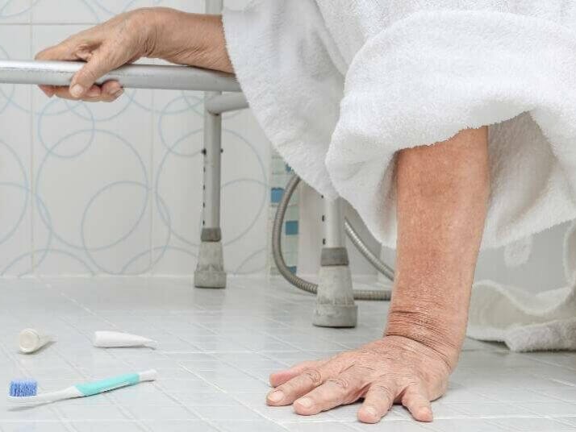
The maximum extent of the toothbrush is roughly 0.14 meters.
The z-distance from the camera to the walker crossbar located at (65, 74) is 2.03 meters.
